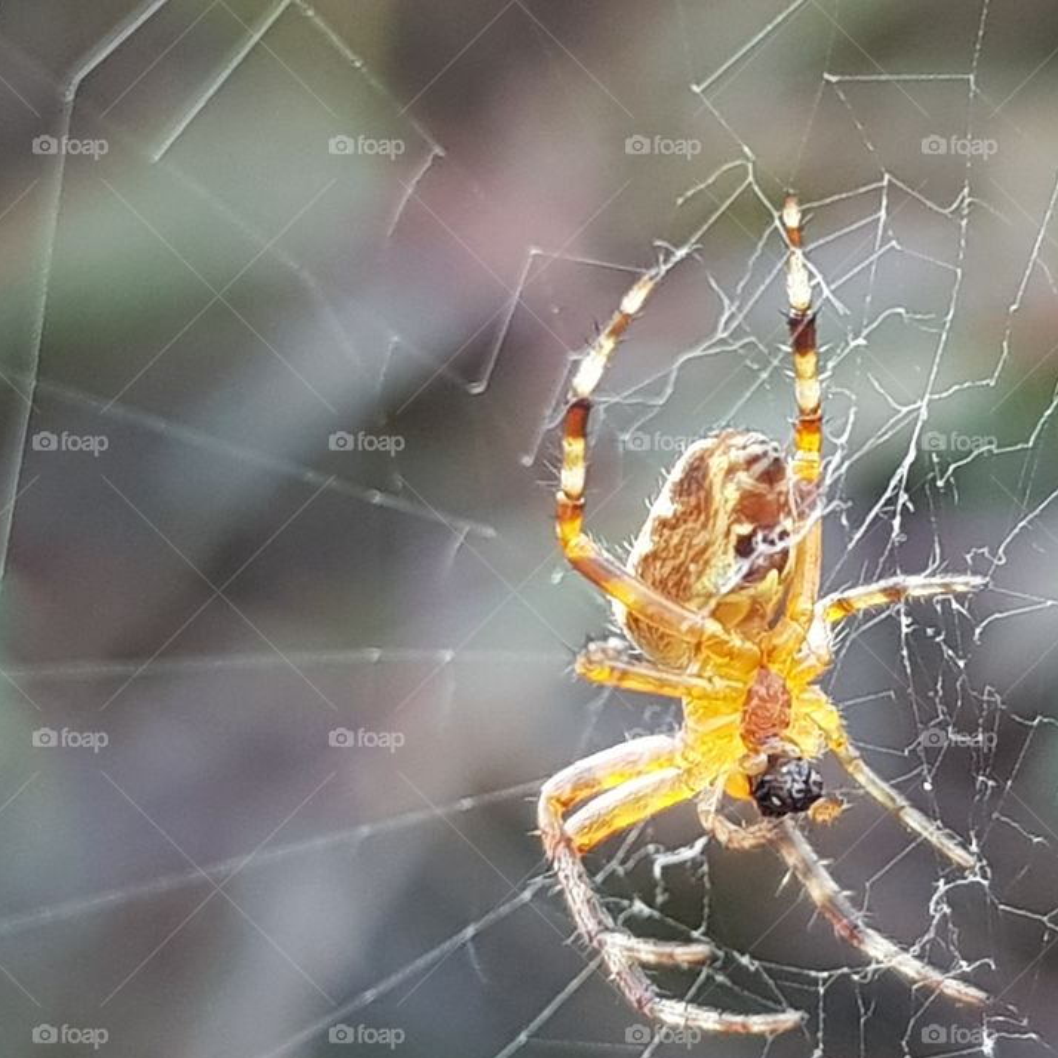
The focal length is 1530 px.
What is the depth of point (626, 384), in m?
0.06
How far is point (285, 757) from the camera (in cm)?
6.1
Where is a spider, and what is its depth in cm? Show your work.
Pixel: (728, 669)
Edges: (734, 1030), (787, 200)
Size in the image = √((787 - 734)² + (1030 - 200)²) = 832 px
Physical size ≈ 2.7 cm
Depth = focal length × physical size / size in the image = 1530 × 2.7 / 832 = 5.0 cm
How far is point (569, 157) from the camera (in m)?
0.06
